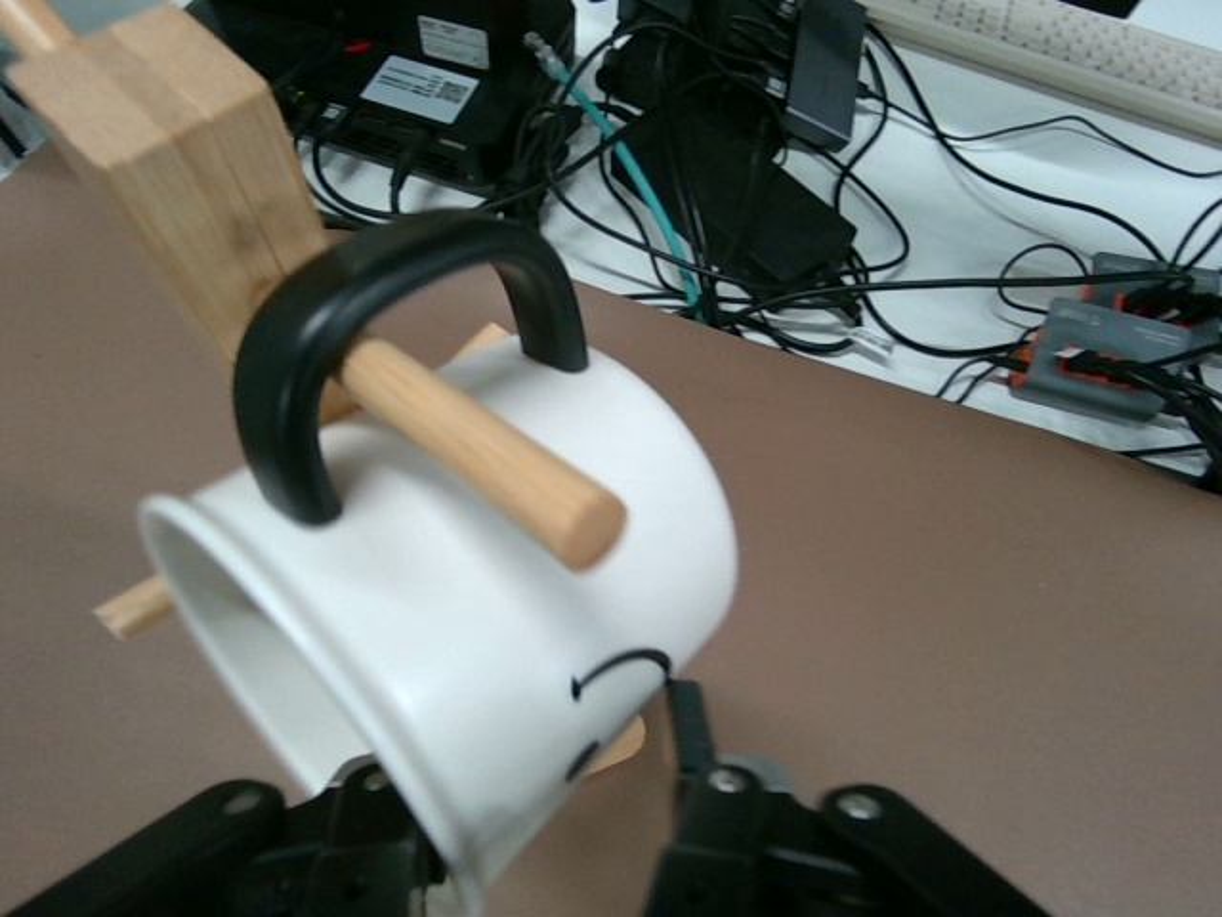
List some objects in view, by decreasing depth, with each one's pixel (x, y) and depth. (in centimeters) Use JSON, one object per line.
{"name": "white keyboard", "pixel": [1123, 65], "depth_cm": 65.8}
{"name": "teal ethernet cable", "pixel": [548, 60], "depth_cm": 54.0}
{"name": "black electronic device", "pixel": [451, 88], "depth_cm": 53.7}
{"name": "black cable", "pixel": [422, 138], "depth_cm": 52.5}
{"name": "black electronic device", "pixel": [760, 228], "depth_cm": 52.1}
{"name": "white mug", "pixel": [419, 629], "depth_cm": 10.7}

